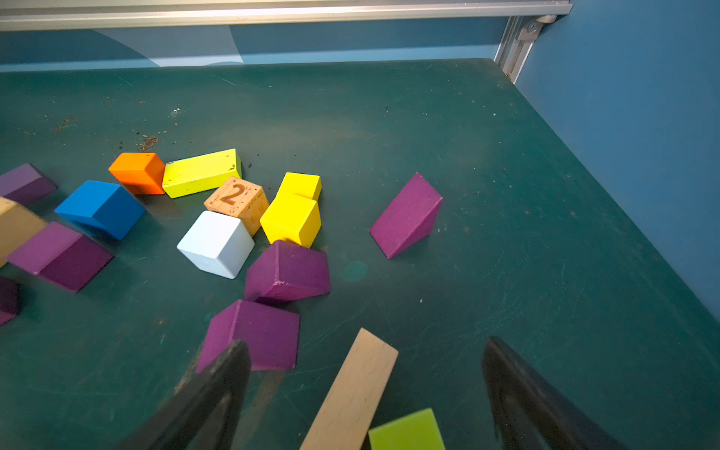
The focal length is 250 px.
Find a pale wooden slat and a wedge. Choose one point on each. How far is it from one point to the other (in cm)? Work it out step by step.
Pale wooden slat: at (350, 389), depth ≈ 13.1 cm
Wedge: at (405, 216), depth ≈ 18.7 cm
Offset in the image plane ≈ 9.2 cm
Depth offset = 18.7 - 13.1 = 5.6 cm
Total distance = √(offset in the image plane² + depth offset²) = √(9.2² + 5.6²) = 10.8 cm
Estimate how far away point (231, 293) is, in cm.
17.5
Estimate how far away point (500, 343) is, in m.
0.086
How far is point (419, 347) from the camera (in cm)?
15.7
